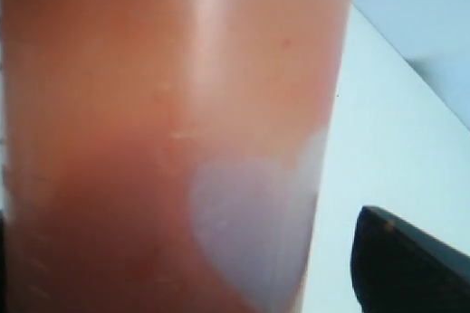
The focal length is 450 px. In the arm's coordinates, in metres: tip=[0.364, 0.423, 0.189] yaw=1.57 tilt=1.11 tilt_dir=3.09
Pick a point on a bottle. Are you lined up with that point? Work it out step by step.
Bottle: at (166, 118)
Spot straight below the gripper: (187, 262)
Offset right in the picture: about -0.013 m
Offset up in the picture: about -0.008 m (measured in the arm's xy plane; from this camera angle, the point appears above the landing spot)
Picture right, in the arm's axes = (cos(yaw), sin(yaw)) = (cos(1.57), sin(1.57)) = (0.001, 1.000)
Picture up, in the arm's axes = (-sin(yaw), cos(yaw)) = (-1.000, 0.001)
Move = offset right * picture right + offset up * picture up = -0.013 * (0.001, 1.000) + (-0.008) * (-1.000, 0.001) = (0.008, -0.013) m
Target = tip + move = (0.364, 0.423) + (0.008, -0.013) = (0.372, 0.410) m
Distance to move = sqrt(0.008^2 + (-0.013)^2) = 0.015 m
Lined up (within 0.02 m)? 0.015 < 0.02, so yes
